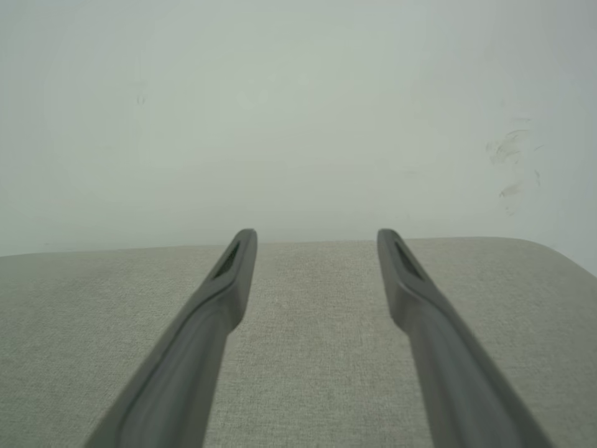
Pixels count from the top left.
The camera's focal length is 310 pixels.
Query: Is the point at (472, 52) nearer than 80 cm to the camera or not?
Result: yep
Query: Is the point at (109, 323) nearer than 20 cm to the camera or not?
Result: nope
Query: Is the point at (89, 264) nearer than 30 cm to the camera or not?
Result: nope
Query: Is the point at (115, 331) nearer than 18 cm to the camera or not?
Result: nope
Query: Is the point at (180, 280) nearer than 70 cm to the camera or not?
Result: yep
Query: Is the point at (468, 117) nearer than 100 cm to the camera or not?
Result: yep
